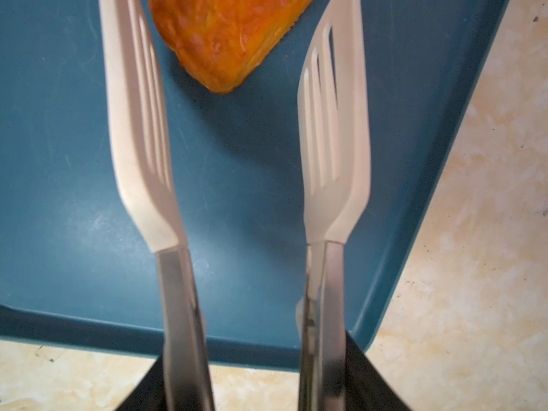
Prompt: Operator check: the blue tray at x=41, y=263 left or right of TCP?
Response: It's left for the blue tray.

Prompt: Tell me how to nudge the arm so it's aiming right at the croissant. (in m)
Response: The move is 0.013 m to the left and 0.101 m up.

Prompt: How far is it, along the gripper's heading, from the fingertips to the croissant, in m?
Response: Around 0.053 m to go.

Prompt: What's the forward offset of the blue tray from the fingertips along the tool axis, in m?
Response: 0.043 m along the approach axis.

